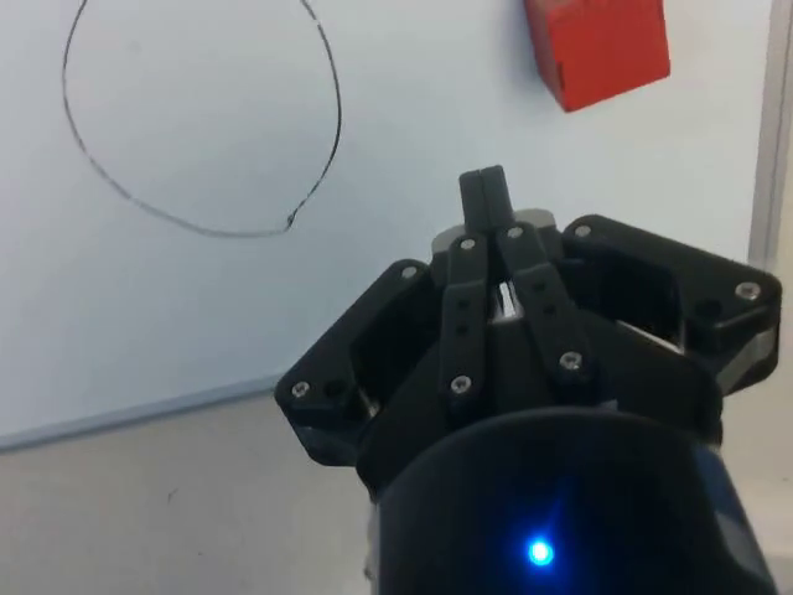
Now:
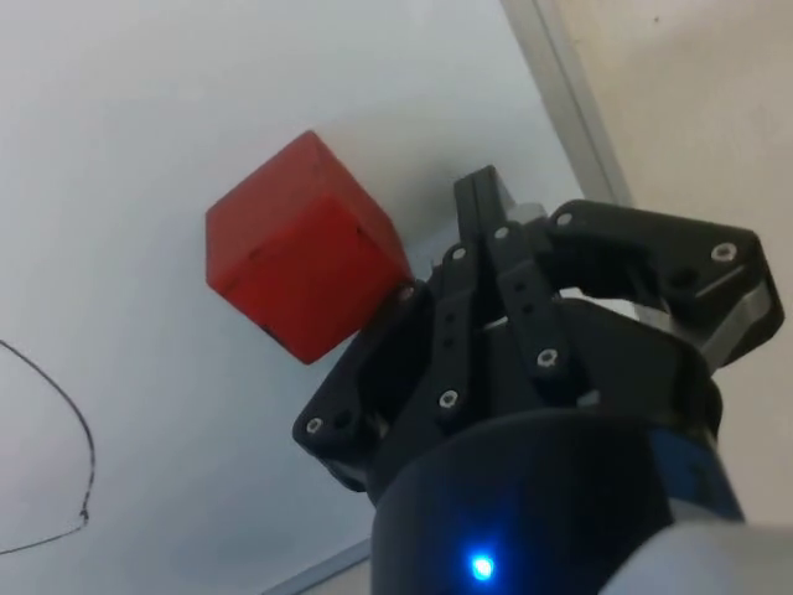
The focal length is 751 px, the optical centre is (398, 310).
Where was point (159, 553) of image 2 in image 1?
[321, 281]
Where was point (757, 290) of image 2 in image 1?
moved
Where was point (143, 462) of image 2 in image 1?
[357, 189]
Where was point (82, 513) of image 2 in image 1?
[289, 219]
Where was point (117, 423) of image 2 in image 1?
[359, 144]
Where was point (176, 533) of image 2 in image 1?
[343, 267]
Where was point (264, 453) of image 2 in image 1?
[444, 217]
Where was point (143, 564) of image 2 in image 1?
[303, 287]
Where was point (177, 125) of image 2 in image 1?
out of view
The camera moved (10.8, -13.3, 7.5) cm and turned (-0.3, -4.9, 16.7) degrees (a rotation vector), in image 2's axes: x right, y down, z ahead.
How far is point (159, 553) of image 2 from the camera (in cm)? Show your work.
In image 1: (321, 281)
Lens distortion: small
Without the rotation = (321, 281) rotated by (0.3, 4.9, -16.7) degrees = (379, 291)
Shift in y = 291 - 553 = -262 px
Pixels from centre = 291 - 310 = -19 px
Depth = (focal length * move down - pixels from centre * move ahead) / shift = (751 * (-13.3) - (-19) * 7.5) / (-262) = (-9988.3 - (-142.5)) / (-262) = -9845.8 / (-262) = 37.6 cm
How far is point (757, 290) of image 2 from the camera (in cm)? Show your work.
In image 1: it moved, so can't triangulate
Estimated depth ≈ 15.3 cm
